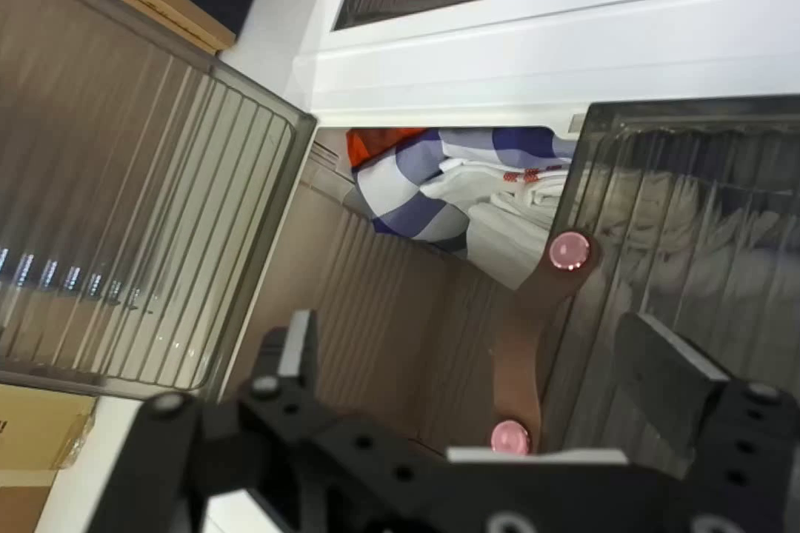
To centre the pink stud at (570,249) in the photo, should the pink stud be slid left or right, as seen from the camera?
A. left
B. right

A

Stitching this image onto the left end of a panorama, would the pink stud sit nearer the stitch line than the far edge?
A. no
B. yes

B

